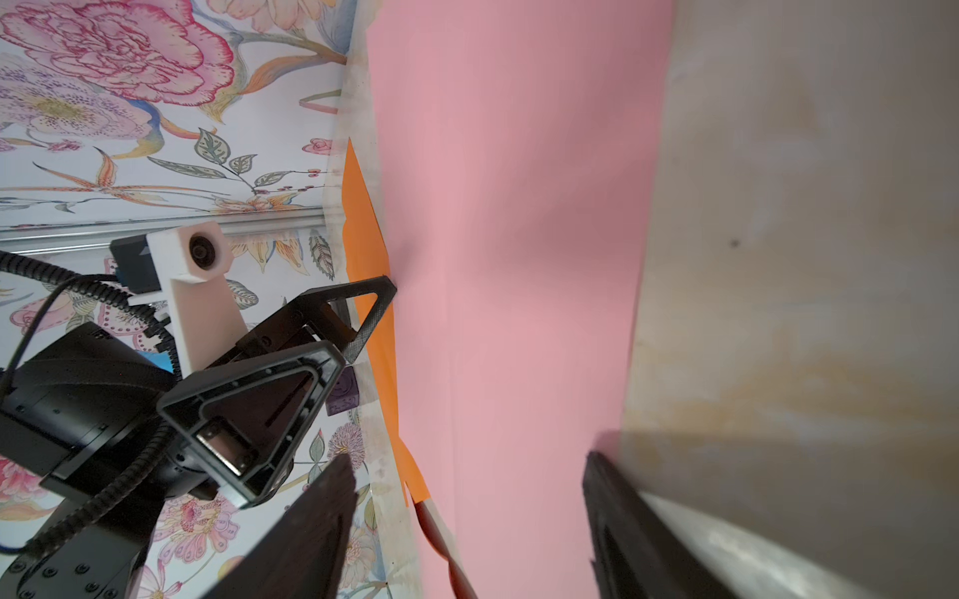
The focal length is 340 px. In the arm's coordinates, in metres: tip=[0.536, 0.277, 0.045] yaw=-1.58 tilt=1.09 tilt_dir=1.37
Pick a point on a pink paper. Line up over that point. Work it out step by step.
Pink paper: pixel (517, 90)
Where the gripper would land: (551, 443)
Gap right in the image ≈ -0.020 m
Gap up in the image ≈ 0.099 m
Image right, in the arm's axes = (cos(yaw), sin(yaw)) = (cos(-1.58), sin(-1.58)) = (-0.009, -1.000)
Image up, in the arm's axes = (-sin(yaw), cos(yaw)) = (1.000, -0.009)
Move = gap right × image right + gap up × image up = -0.020 × (-0.009, -1.000) + 0.099 × (1.000, -0.009) = (0.099, 0.019) m
Target = tip + move = (0.536, 0.277) + (0.099, 0.019) = (0.635, 0.296) m
Distance to move = √(0.099² + 0.019²) = 0.101 m
Lined up to begin with (within 0.02 m)? 0.101 ≥ 0.02, so no
